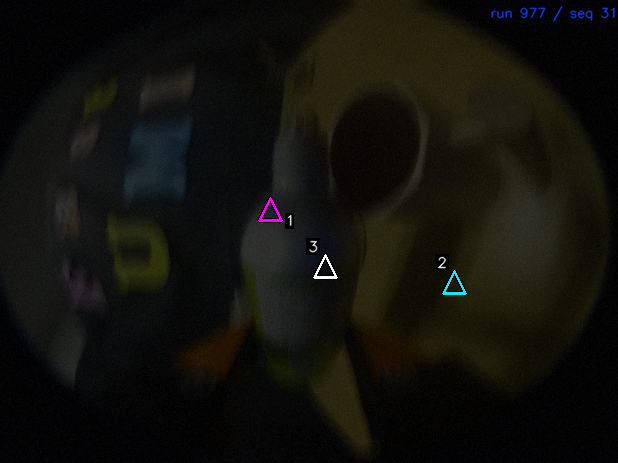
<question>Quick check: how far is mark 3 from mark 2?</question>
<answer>~6.2 inches</answer>
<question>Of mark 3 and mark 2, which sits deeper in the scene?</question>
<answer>mark 2</answer>
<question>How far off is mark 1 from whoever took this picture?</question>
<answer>~3.8 inches</answer>
